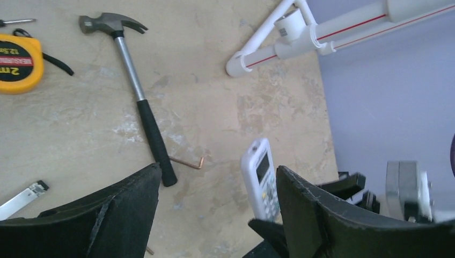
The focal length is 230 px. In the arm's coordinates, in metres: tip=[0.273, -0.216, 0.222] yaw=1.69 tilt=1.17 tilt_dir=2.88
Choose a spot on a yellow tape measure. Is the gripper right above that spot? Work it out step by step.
Yellow tape measure: at (21, 54)
Going straight down, the gripper lands at: (119, 170)
Error right in the picture ≈ -0.109 m
Error up in the picture ≈ 0.113 m
Picture right, in the arm's axes = (cos(yaw), sin(yaw)) = (cos(1.69), sin(1.69)) = (-0.119, 0.993)
Picture up, in the arm's axes = (-sin(yaw), cos(yaw)) = (-0.993, -0.119)
Move = error right × picture right + error up × picture up = -0.109 × (-0.119, 0.993) + 0.113 × (-0.993, -0.119) = (-0.099, -0.122) m
Goal = tip + move = (0.273, -0.216) + (-0.099, -0.122) = (0.174, -0.338) m
Length of the move = √((-0.099)² + (-0.122)²) = 0.157 m
Lined up (within 0.02 m)? 0.157 ≥ 0.02, so no
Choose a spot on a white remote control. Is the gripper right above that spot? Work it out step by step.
White remote control: at (256, 162)
Going straight down, the gripper lands at: (119, 170)
Error right in the picture ≈ 0.083 m
Error up in the picture ≈ 0.008 m
Picture right, in the arm's axes = (cos(yaw), sin(yaw)) = (cos(1.69), sin(1.69)) = (-0.119, 0.993)
Picture up, in the arm's axes = (-sin(yaw), cos(yaw)) = (-0.993, -0.119)
Move = error right × picture right + error up × picture up = 0.083 × (-0.119, 0.993) + 0.008 × (-0.993, -0.119) = (-0.018, 0.081) m
Goal = tip + move = (0.273, -0.216) + (-0.018, 0.081) = (0.255, -0.135) m
Length of the move = √((-0.018)² + 0.081²) = 0.083 m
Lined up (within 0.02 m)? 0.083 ≥ 0.02, so no
